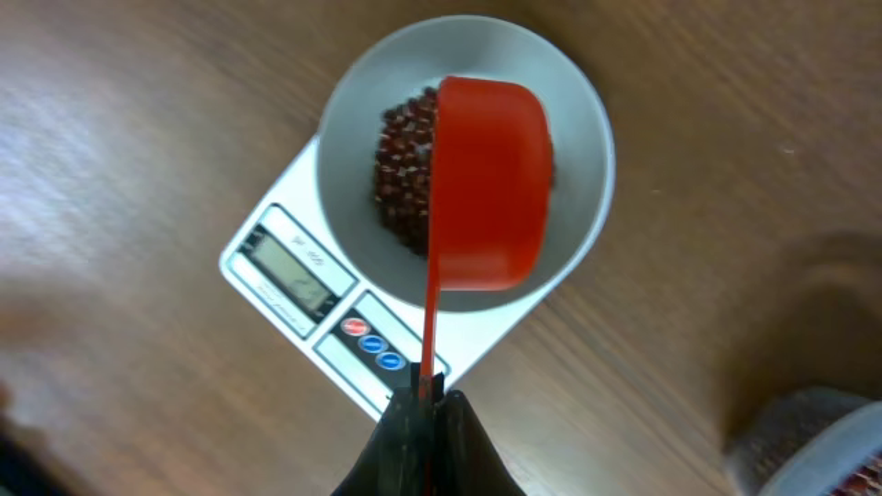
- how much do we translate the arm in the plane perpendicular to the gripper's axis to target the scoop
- Go 0.5 in to the right and 2.0 in up.
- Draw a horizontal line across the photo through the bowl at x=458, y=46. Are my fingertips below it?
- Yes.
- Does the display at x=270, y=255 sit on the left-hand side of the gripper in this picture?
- yes
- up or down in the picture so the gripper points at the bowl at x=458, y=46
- Shift up, then it points at the bowl.
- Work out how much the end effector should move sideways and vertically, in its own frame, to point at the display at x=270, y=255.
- The sideways and vertical offset from the gripper's axis to the display at x=270, y=255 is 3.9 in to the left and 1.7 in down.
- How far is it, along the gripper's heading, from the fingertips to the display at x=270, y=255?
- 6.6 in ahead.
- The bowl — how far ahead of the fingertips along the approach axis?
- Approx. 5.3 in.
